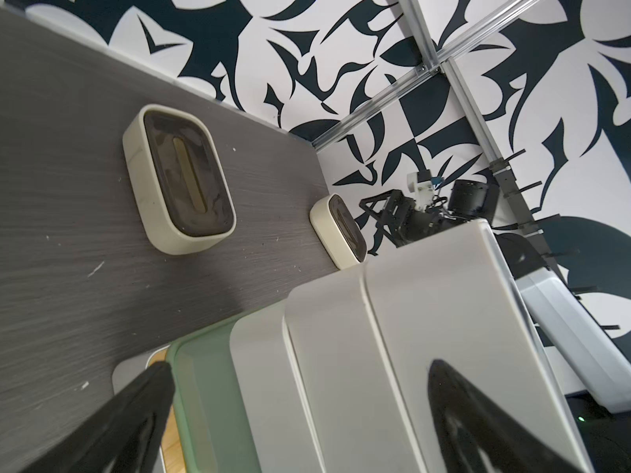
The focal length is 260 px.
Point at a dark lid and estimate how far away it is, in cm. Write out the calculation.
Pixel: (190, 179)
Endpoints: (170, 115), (208, 235)
Apparent size = √((208 - 170)² + (235 - 115)²) = 126 px
Real size ≈ 18.1 cm
Distance = focal length × real size / apparent size = 260 × 18.1 / 126 = 37.3 cm
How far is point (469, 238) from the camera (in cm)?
12.0
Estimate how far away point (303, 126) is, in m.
0.876
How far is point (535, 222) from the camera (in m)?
0.632
